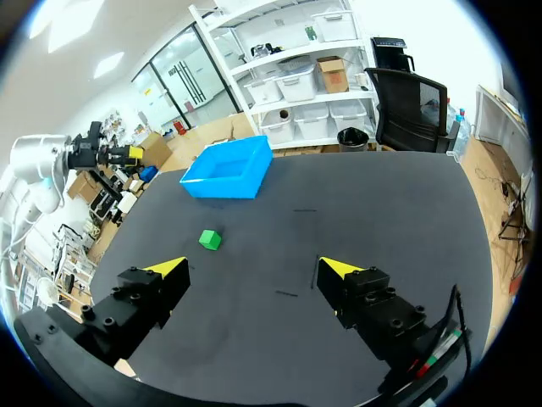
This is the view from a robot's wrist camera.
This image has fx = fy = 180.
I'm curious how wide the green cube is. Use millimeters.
46 mm
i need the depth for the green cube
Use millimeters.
339 mm
